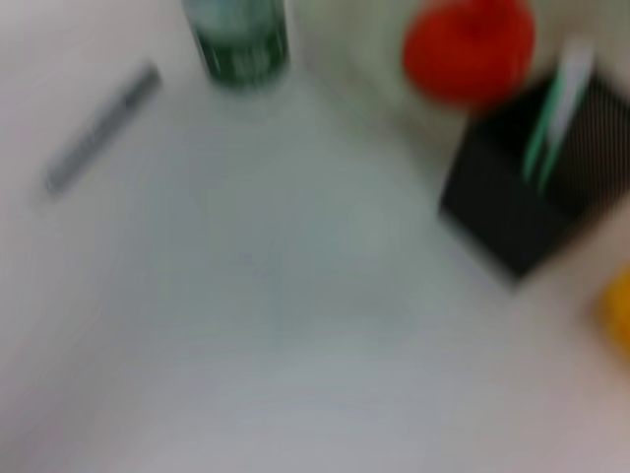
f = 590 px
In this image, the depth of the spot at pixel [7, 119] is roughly 15.6 inches.
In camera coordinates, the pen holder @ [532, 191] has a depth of 10.9 inches.
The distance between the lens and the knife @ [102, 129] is 15.4 inches.
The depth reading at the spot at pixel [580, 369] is 12.7 inches.
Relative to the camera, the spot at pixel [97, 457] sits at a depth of 12.7 inches.
